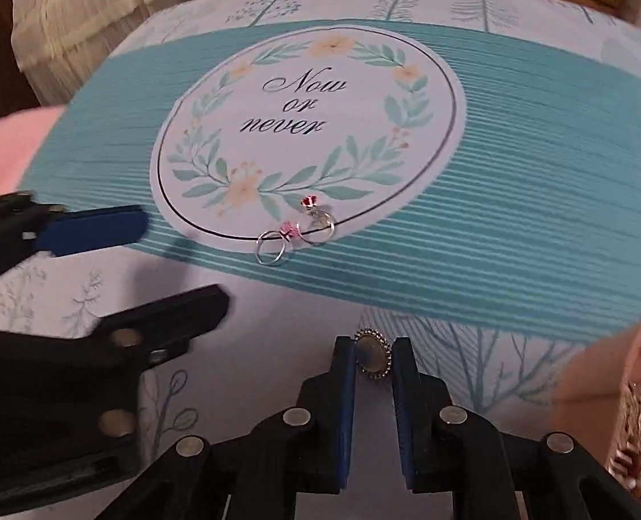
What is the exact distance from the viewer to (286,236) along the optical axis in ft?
0.532

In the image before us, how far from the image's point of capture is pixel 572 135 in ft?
0.501

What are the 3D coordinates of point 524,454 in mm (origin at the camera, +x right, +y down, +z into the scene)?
(46, 46, 61)

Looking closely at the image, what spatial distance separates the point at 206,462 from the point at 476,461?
5.9 cm

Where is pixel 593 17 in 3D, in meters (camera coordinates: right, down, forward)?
(0.270, -0.261, 0.208)

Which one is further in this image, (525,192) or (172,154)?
(172,154)

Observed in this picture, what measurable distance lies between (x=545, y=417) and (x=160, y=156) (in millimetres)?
260

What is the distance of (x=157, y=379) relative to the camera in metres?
0.147

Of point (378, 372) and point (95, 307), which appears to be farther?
point (95, 307)

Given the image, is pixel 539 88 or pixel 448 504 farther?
pixel 539 88

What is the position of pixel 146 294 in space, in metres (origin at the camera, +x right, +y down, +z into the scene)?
(-0.093, 0.017, 0.168)

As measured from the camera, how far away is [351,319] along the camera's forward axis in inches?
5.47

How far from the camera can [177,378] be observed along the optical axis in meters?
0.145

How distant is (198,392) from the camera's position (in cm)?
14.0

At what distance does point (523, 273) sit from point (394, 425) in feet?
0.273

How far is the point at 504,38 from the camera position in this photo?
7.92 inches

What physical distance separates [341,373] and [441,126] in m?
0.142

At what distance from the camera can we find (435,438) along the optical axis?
0.071m

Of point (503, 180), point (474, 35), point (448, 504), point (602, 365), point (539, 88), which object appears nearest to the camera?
point (602, 365)

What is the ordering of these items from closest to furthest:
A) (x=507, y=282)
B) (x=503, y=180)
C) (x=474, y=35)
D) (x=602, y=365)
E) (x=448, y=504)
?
(x=602, y=365) → (x=448, y=504) → (x=507, y=282) → (x=503, y=180) → (x=474, y=35)

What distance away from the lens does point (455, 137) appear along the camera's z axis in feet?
0.545

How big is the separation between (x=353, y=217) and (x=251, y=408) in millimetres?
96

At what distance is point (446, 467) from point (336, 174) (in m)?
0.141
